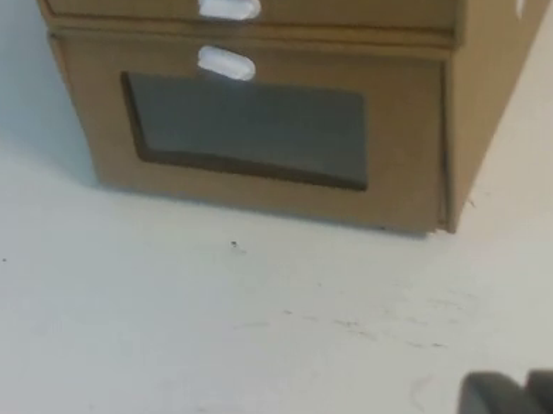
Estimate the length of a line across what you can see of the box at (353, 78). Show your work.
Real size ≈ 32.2 cm
Edges: (65, 78), (516, 78)
Apparent size = 516 - 65 = 451 px
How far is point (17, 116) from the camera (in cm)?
78.5
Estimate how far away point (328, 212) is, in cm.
57.8
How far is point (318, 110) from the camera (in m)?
0.525
